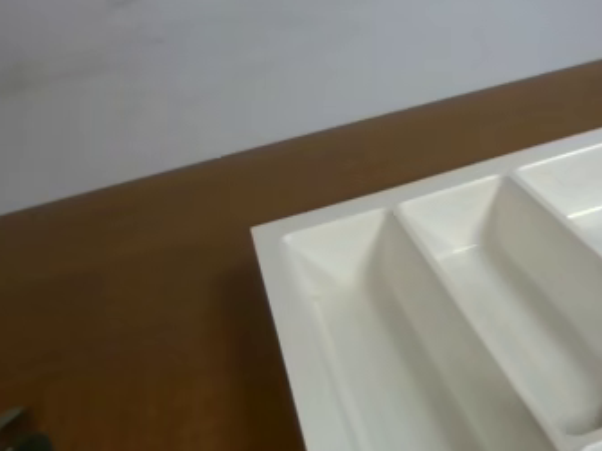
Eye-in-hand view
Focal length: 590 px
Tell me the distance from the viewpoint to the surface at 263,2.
approximately 562mm
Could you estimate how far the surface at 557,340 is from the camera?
approximately 311mm
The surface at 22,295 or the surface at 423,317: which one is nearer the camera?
the surface at 423,317
